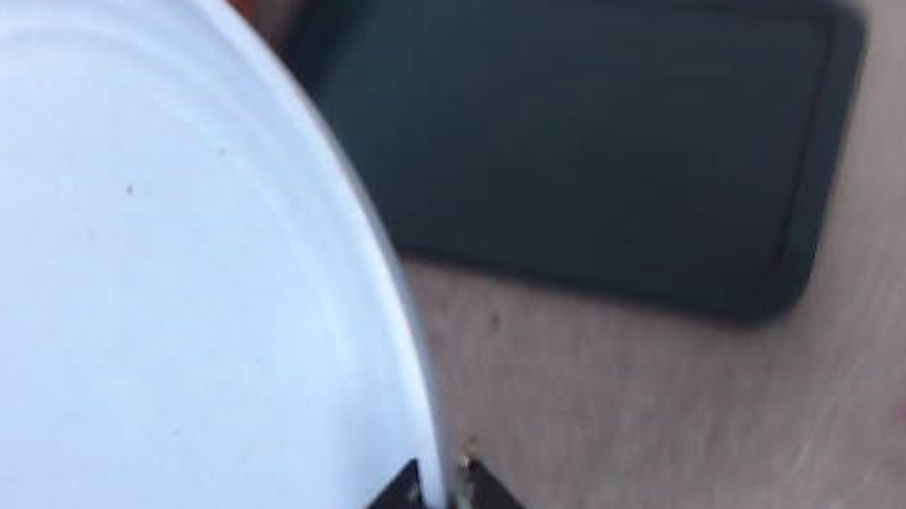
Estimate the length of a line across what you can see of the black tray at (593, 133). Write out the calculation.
True span: about 26.7 cm
Edge pixels: (286, 56), (833, 167)
Span in the image = sqrt((833 - 286)^2 + (167 - 56)^2) = 558 px
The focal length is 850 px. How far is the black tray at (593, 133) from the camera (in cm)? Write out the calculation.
Depth = focal length * true span / span in the image = 850 * 26.7 / 558 = 40.7 cm
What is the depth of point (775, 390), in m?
0.331
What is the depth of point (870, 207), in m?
0.346
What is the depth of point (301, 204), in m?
0.146
